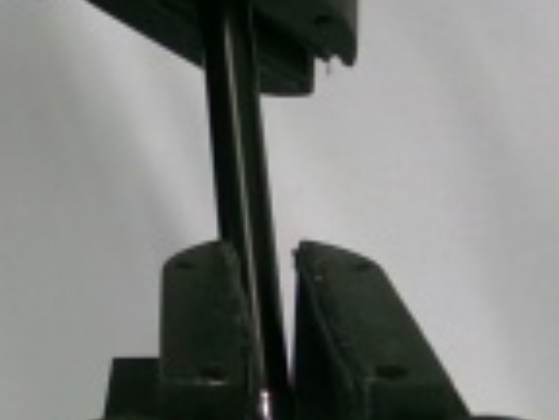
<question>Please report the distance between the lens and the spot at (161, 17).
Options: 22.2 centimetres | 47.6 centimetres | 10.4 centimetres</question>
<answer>10.4 centimetres</answer>
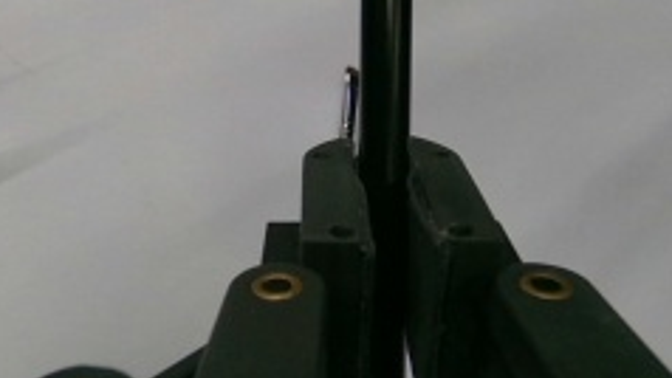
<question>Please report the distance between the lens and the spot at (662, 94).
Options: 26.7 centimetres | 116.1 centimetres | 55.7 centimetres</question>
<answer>26.7 centimetres</answer>
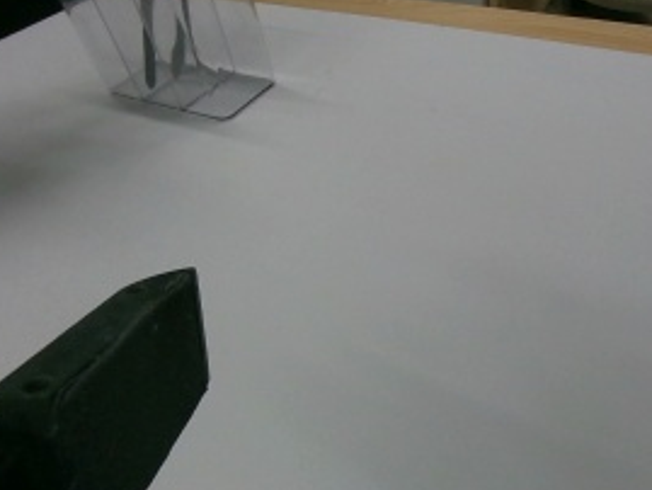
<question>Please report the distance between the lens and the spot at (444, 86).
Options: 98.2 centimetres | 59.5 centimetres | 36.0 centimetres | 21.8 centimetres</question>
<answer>36.0 centimetres</answer>
